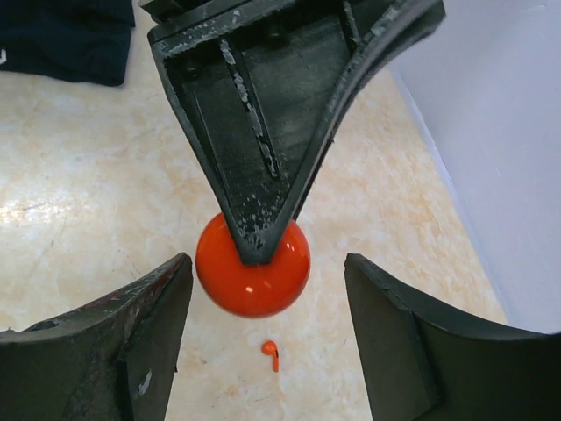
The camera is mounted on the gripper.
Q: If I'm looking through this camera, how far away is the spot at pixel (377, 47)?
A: 10.1 centimetres from the camera.
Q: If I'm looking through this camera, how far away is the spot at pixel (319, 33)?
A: 10.8 centimetres from the camera.
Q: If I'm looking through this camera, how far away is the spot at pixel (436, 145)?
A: 68.5 centimetres from the camera.
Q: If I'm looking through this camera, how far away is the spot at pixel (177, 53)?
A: 10.5 centimetres from the camera.
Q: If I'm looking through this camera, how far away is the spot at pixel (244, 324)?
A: 37.4 centimetres from the camera.
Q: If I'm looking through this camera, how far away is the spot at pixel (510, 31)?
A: 55.1 centimetres from the camera.
